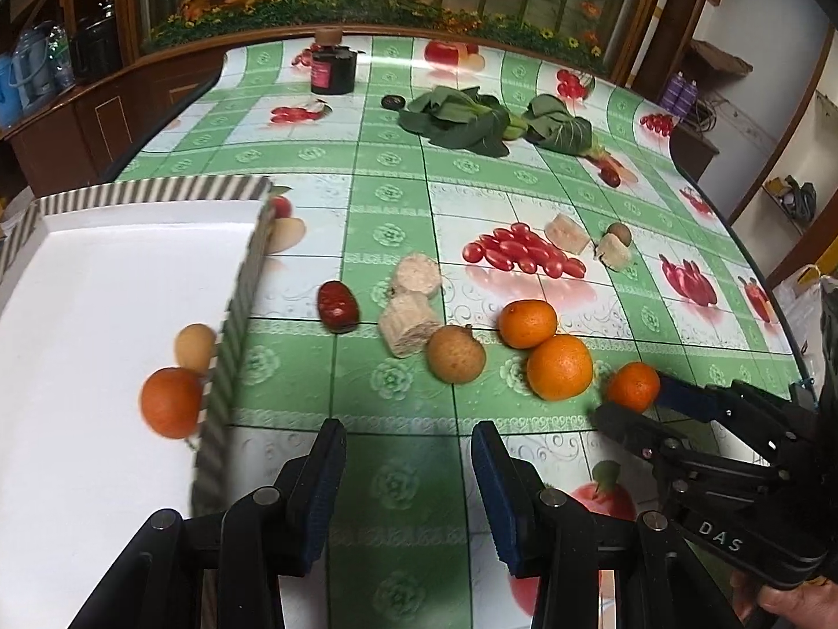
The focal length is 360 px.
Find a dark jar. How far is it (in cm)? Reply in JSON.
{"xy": [333, 71], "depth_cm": 32.8}
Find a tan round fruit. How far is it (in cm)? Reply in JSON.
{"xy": [194, 347], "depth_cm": 14.0}
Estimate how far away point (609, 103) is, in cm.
42.5
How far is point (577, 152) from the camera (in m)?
0.35
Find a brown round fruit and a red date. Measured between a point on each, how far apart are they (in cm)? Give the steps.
Brown round fruit: pixel (456, 354), depth: about 15.9 cm
Red date: pixel (338, 306), depth: about 17.0 cm
Difference in the image plane: about 6.0 cm
Depth difference = 17.0 - 15.9 = 1.1 cm
Straight-line distance = sqrt(difference in the image plane^2 + depth difference^2) = sqrt(6.0^2 + 1.1^2) = 6.1 cm
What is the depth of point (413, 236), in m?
0.23
